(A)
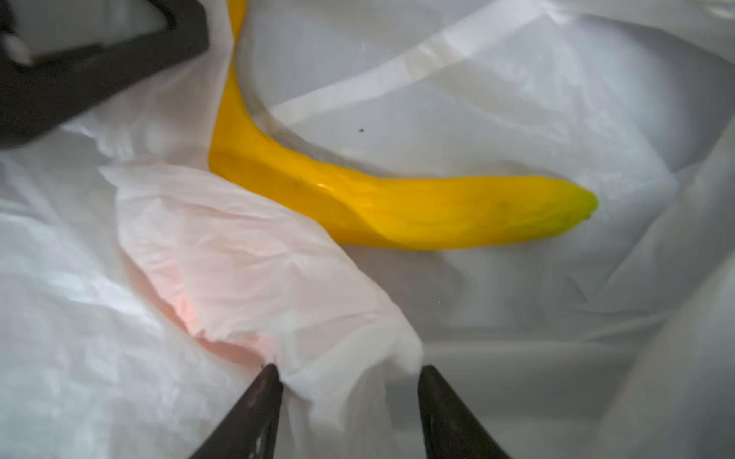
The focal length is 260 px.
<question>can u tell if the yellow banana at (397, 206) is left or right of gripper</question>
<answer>Hmm, right.</answer>
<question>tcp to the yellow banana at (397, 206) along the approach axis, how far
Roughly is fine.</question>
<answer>0.05 metres forward.</answer>
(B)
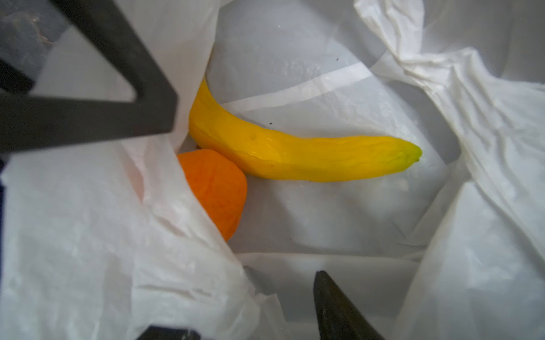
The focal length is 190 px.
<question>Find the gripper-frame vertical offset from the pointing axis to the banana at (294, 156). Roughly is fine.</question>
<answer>0.04 metres up in the tool frame.</answer>
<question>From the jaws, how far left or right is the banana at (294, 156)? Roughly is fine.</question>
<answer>From here, 0.02 metres right.</answer>
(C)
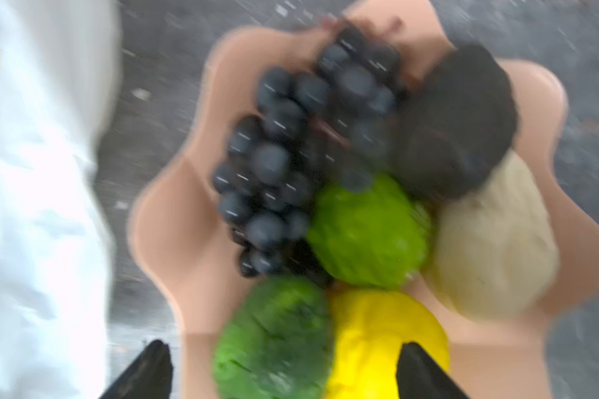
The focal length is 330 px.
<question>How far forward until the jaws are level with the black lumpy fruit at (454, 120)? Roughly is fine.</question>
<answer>0.07 metres or so.</answer>
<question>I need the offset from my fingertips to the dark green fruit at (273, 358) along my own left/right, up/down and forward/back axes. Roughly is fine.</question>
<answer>0.00 metres left, 0.05 metres down and 0.03 metres forward, gripper frame.</answer>
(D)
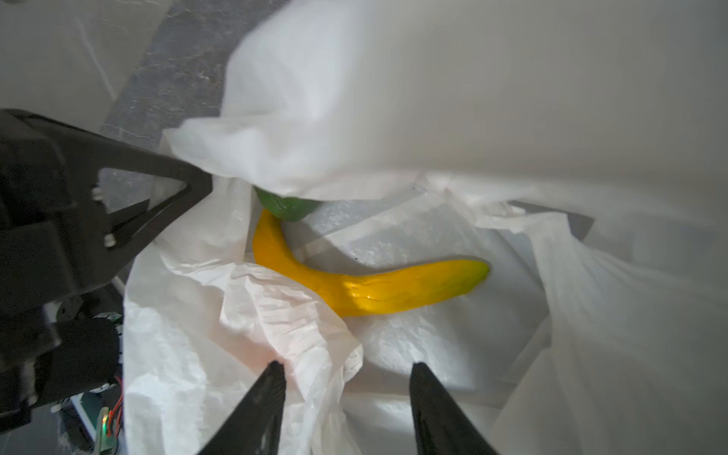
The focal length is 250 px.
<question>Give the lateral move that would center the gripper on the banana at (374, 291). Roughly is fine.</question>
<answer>Something like 0.02 metres right.</answer>
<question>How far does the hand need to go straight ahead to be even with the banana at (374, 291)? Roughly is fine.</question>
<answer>Around 0.08 metres forward.</answer>
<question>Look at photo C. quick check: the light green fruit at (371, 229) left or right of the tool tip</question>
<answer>Easy: right.</answer>
